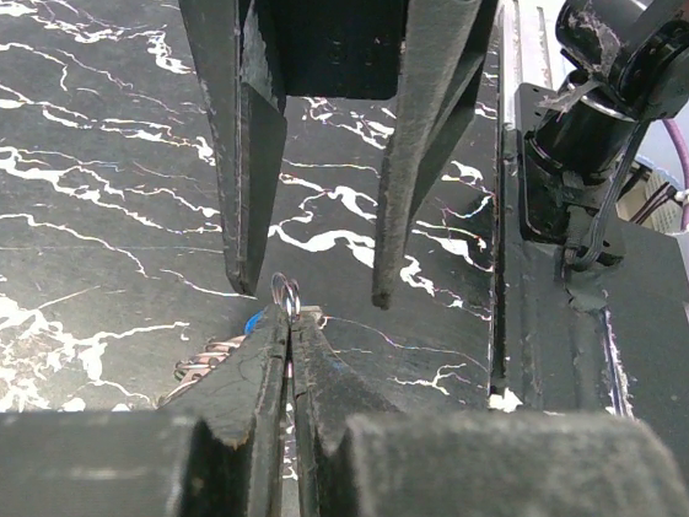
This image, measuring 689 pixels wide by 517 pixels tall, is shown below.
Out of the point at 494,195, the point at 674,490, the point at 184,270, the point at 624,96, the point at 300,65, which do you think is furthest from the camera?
the point at 494,195

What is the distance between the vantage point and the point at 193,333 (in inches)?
10.19

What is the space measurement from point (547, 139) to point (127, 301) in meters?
0.318

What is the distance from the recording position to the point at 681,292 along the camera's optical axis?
36.6cm

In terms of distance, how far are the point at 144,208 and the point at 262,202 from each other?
18.3cm

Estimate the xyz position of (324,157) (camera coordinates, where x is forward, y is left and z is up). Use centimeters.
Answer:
(37.3, 1.4, 7.1)

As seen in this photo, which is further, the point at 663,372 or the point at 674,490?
the point at 663,372

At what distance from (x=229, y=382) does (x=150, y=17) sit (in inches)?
17.55

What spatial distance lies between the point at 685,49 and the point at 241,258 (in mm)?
307

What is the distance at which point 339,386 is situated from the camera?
0.088 m

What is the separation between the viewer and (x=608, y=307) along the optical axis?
0.339 metres

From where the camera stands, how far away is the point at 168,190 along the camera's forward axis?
0.317m

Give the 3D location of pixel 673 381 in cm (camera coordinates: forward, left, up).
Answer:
(31.3, -18.4, -6.9)

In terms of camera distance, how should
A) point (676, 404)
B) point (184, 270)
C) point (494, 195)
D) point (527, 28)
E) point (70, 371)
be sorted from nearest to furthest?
point (70, 371)
point (184, 270)
point (676, 404)
point (494, 195)
point (527, 28)

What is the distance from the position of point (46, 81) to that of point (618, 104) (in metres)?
0.388

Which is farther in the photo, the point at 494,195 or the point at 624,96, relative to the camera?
the point at 494,195

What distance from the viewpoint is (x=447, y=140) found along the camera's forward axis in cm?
16.8

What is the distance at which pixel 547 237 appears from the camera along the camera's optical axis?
0.367 metres

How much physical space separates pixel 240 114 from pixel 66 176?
8.87 inches

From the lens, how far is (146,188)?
0.314 metres

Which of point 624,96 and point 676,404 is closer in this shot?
point 676,404

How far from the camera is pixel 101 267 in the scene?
0.270 metres

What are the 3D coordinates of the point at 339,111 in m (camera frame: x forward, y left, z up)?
(0.413, 0.005, 0.114)
